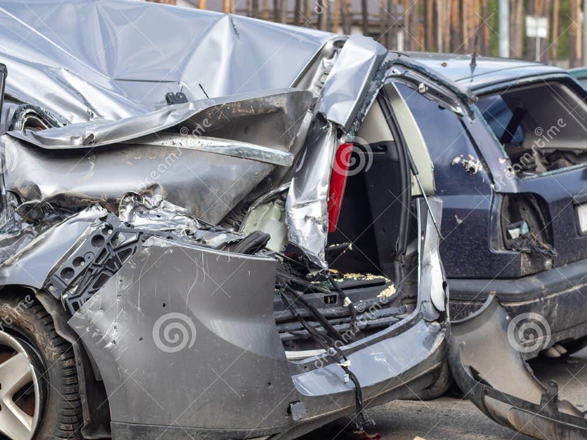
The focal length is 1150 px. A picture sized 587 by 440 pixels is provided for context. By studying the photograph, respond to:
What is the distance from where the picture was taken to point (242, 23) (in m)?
5.53

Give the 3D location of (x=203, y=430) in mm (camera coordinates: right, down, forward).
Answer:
(-332, 779, 4223)

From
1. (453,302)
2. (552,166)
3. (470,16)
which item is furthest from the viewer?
(470,16)

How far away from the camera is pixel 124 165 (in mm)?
4470

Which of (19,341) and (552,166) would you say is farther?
(552,166)

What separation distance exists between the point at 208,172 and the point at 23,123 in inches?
31.3

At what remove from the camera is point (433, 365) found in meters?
5.27

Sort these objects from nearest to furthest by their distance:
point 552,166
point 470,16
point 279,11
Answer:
1. point 552,166
2. point 279,11
3. point 470,16

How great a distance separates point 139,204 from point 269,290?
62 cm

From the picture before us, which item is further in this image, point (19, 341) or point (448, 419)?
point (448, 419)

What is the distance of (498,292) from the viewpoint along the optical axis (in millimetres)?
5700

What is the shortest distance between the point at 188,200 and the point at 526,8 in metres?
64.1

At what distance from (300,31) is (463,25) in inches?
1156

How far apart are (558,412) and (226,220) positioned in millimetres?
1698

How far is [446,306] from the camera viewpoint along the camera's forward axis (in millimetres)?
5499

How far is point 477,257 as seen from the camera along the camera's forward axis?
18.9 ft

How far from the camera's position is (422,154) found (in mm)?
5822

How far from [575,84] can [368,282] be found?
2.36 m

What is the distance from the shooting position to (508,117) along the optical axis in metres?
6.84

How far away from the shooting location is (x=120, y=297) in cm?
415

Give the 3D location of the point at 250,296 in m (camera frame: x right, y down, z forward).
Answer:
(-0.16, 0.28, 4.22)

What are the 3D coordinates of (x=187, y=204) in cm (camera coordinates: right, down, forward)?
(-41, -6, 449)

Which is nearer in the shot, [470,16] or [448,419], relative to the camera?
[448,419]
